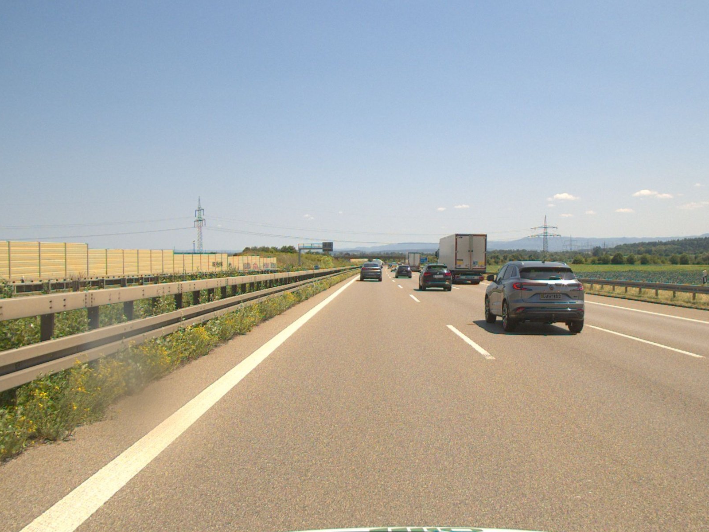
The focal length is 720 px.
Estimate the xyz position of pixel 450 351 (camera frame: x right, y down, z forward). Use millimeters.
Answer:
(1726, 1462, 12822)

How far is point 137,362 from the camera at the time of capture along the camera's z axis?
8.65 m

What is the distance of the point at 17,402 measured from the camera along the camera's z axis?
6.45 m

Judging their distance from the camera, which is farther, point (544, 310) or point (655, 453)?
point (544, 310)

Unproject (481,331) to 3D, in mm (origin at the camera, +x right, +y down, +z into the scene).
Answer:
(2972, 1464, 16683)

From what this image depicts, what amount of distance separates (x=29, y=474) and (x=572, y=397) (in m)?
5.77

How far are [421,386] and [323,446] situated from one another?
312 cm

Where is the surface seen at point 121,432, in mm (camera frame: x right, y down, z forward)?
(-2109, 1440, 6610)

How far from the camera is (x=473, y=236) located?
188 ft

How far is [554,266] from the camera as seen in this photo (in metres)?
14.9

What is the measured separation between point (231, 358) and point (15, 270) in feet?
170

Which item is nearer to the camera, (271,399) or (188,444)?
(188,444)

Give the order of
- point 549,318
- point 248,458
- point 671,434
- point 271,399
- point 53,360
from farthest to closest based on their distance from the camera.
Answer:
point 549,318 → point 271,399 → point 53,360 → point 671,434 → point 248,458

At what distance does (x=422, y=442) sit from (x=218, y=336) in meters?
7.55

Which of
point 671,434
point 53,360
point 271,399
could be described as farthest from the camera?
point 271,399

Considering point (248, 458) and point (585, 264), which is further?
point (585, 264)

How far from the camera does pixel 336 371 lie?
33.8 ft

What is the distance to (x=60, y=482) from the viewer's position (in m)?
5.10

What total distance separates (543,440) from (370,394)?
2.58 m

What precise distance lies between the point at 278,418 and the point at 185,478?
2027 mm

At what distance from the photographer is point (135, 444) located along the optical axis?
6164 millimetres

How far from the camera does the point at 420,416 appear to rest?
7317 mm

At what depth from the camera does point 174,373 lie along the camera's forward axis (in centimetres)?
999
